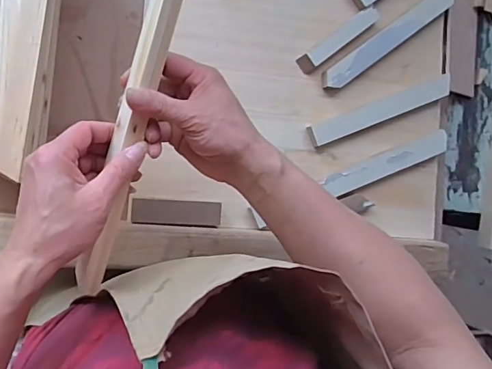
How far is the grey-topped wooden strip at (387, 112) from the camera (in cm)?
61.6
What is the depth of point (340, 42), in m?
0.607
